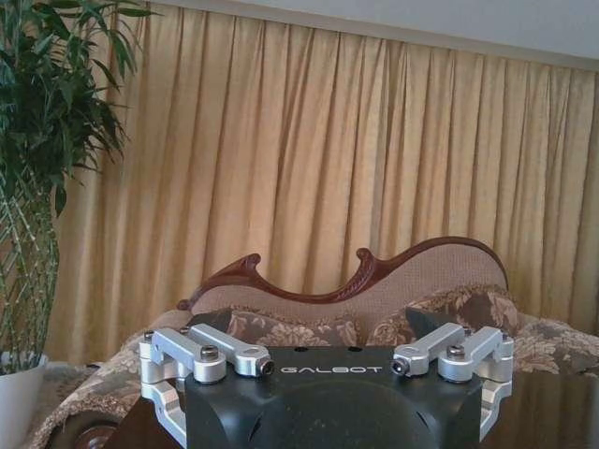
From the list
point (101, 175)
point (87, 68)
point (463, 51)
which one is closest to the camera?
point (87, 68)

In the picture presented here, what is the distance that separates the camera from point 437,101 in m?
2.52

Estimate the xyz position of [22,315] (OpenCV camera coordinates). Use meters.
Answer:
(-1.257, 0.393, 1.656)

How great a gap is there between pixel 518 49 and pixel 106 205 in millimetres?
2866

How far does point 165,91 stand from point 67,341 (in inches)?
65.46

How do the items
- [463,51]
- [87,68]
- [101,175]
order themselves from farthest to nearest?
1. [463,51]
2. [101,175]
3. [87,68]

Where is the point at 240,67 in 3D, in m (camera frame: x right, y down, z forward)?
(-0.388, -1.034, 2.356)

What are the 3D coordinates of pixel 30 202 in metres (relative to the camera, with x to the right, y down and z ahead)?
(-1.175, -0.115, 1.591)

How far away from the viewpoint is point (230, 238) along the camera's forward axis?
2.38m

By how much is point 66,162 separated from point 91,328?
1.19 meters

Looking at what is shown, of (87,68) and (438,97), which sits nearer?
(87,68)

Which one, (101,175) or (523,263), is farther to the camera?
(523,263)

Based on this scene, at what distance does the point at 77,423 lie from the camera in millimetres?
857

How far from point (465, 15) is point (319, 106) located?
95.3cm

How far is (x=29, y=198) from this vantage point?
1.59 meters

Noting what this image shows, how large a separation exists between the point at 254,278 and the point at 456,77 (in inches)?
77.60

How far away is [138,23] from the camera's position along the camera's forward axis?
7.413 feet

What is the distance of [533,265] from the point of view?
2549mm

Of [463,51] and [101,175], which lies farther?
[463,51]

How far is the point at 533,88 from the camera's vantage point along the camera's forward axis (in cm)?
260.0

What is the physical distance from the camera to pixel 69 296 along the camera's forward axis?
223.7 cm

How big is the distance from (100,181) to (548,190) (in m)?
3.02

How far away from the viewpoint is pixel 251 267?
1.84 meters
